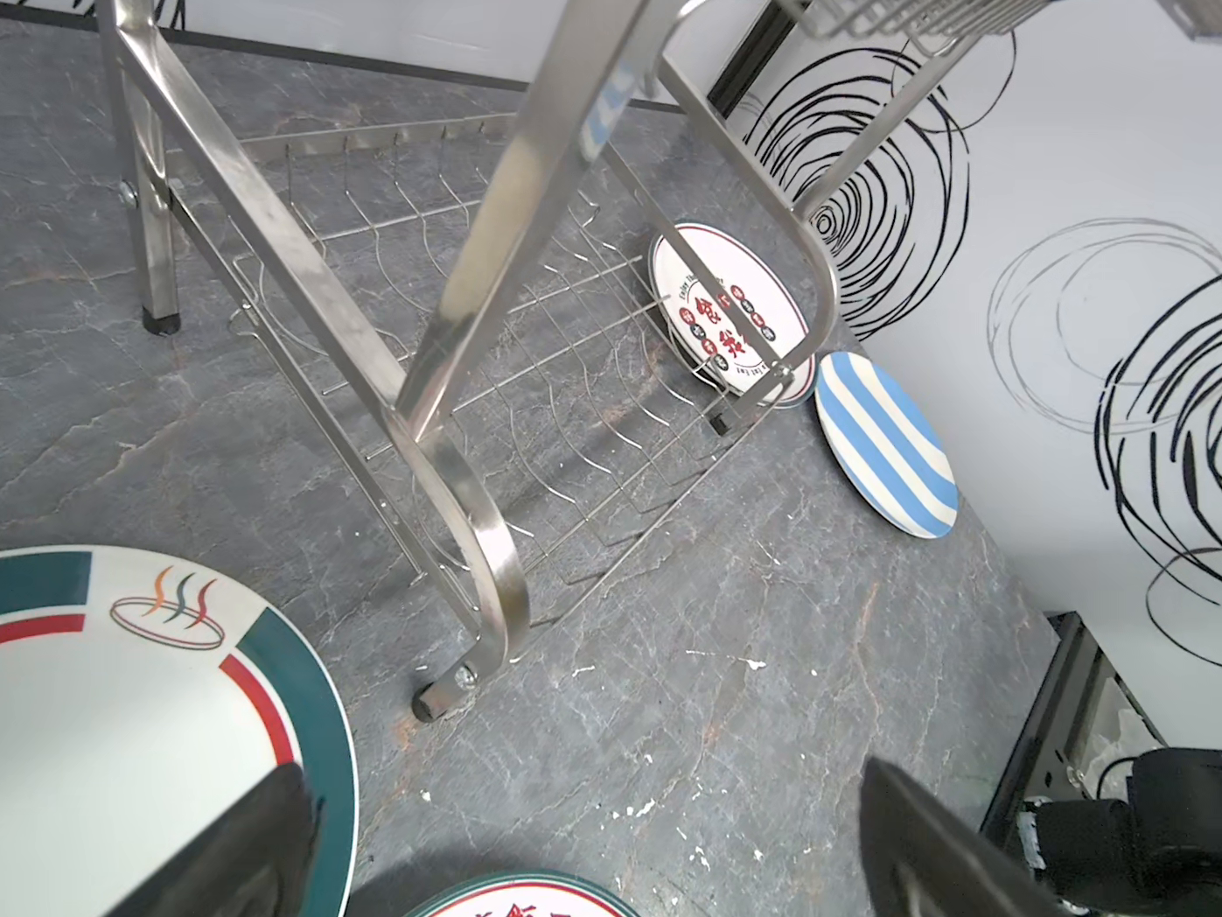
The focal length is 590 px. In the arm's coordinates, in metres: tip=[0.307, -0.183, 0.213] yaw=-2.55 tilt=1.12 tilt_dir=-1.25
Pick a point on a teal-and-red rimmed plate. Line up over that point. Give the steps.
Teal-and-red rimmed plate: pixel (20, 716)
Going straight down, the gripper lands at: (358, 838)
Offset right in the image ≈ -0.121 m
Offset up in the image ≈ 0.035 m
Image right, in the arm's axes = (cos(yaw), sin(yaw)) = (cos(-2.55), sin(-2.55)) = (-0.830, -0.558)
Image up, in the arm's axes = (-sin(yaw), cos(yaw)) = (0.558, -0.830)
Move = offset right × image right + offset up × image up = -0.121 × (-0.830, -0.558) + 0.035 × (0.558, -0.830) = (0.120, 0.038) m
Goal = tip + move = (0.307, -0.183) + (0.120, 0.038) = (0.427, -0.145) m
Distance to move = √(0.120² + 0.038²) = 0.126 m
Lined up to begin with (within 0.02 m)? 0.126 ≥ 0.02, so no
